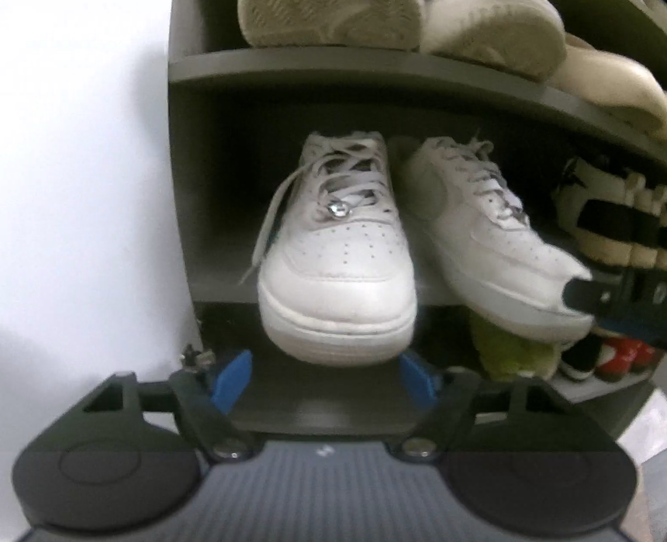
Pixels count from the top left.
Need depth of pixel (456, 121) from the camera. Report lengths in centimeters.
The camera is 45.9 centimeters from pixel (456, 121).

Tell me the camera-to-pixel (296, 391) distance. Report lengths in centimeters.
The depth is 37.4 centimeters.

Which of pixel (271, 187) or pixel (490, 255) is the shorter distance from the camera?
The closer one is pixel (490, 255).

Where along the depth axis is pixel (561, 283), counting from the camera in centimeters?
Around 18.1 centimeters.

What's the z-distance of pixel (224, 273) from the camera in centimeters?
Looks like 26.6 centimeters.

